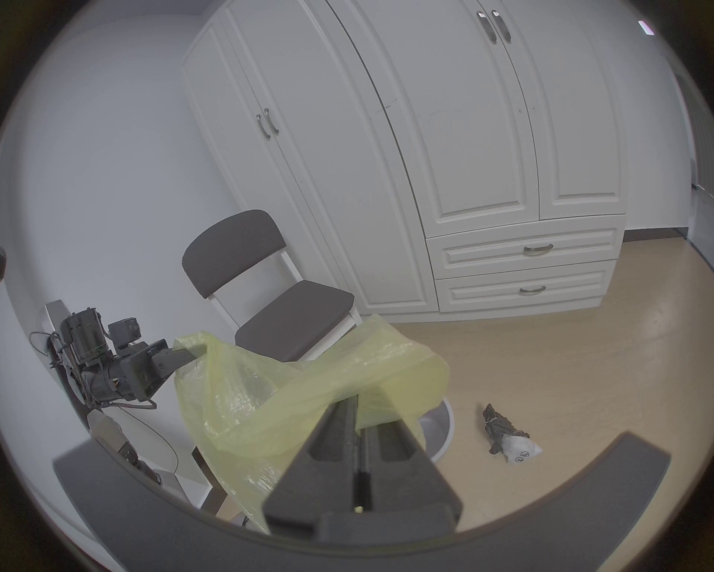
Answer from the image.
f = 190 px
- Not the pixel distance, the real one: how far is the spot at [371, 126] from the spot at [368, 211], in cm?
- 28.0 cm
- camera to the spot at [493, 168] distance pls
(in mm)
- 435 mm
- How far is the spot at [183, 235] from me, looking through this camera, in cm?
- 76.0 cm
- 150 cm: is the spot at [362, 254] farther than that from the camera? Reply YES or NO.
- NO
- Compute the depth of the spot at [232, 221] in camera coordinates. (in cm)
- 62.1 cm
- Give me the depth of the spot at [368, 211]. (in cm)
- 66.3 cm
